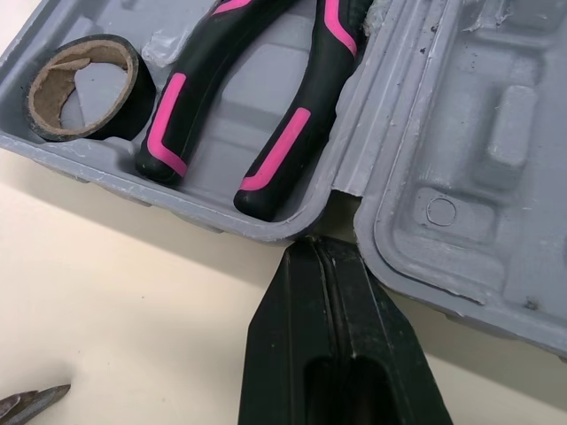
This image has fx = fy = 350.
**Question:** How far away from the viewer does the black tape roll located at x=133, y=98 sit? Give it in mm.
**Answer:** The black tape roll located at x=133, y=98 sits about 111 millimetres away.

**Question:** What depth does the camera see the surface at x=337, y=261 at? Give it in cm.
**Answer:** It's roughly 8.3 centimetres from the lens.

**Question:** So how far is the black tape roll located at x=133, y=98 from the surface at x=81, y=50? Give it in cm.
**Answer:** Close to 3.2 centimetres.

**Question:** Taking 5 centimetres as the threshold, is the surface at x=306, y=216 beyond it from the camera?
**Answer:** Yes

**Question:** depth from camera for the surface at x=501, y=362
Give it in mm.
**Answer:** It's about 81 millimetres away.

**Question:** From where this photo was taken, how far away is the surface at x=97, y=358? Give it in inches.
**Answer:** 3.8 inches.

